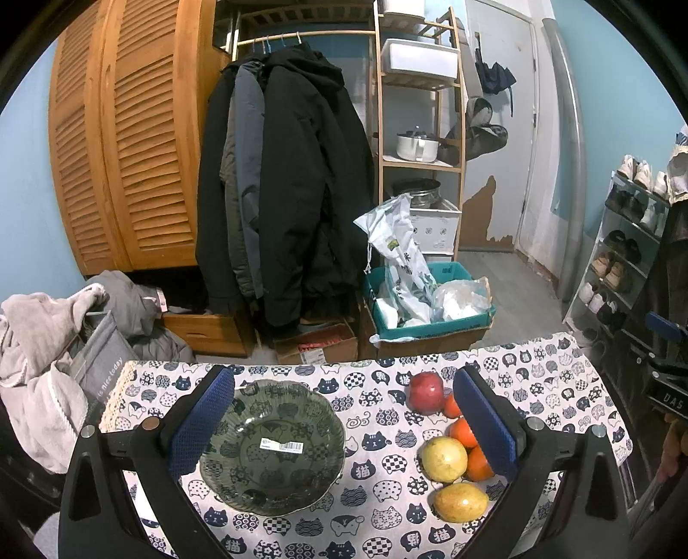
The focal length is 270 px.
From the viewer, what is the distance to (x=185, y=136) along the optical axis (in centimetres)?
52.0

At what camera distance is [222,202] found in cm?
57.9

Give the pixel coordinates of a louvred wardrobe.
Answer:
(124, 142)

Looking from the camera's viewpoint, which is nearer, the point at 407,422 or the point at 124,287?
the point at 407,422

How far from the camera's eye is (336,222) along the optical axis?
0.66 meters

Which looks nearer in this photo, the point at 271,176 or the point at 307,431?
the point at 307,431

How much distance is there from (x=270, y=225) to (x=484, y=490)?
67.6cm

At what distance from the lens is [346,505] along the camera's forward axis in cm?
29.2

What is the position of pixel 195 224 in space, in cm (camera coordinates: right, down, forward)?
(-42.5, -19.0, 66.5)

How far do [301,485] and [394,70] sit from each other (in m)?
1.02

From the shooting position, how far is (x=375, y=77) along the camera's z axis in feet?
2.27

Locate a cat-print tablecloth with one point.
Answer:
(379, 520)

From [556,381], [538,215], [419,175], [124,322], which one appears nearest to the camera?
[556,381]

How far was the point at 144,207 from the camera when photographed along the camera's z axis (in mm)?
621

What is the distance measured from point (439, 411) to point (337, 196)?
53.6cm

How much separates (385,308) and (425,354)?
17.1 centimetres

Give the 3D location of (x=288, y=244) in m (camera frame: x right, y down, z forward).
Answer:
(-0.123, -0.106, 0.593)

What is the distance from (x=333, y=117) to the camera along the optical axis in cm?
57.1

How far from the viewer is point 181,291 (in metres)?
0.94
